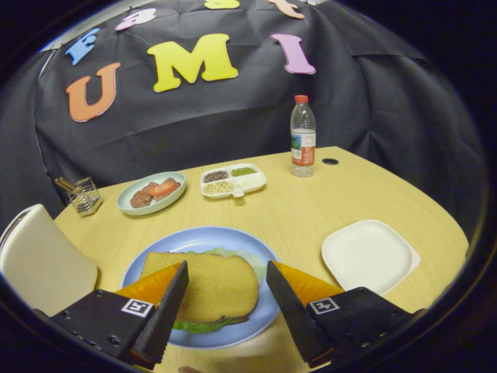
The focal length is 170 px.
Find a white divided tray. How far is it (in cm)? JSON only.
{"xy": [253, 182], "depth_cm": 41.4}
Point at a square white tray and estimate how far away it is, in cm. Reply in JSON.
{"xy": [368, 256], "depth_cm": 16.3}
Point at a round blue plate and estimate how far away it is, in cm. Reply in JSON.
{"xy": [184, 245], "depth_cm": 24.5}
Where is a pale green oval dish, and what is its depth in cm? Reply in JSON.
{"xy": [125, 199], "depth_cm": 42.0}
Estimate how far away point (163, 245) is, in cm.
23.8
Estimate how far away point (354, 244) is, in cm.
19.2
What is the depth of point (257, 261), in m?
0.19
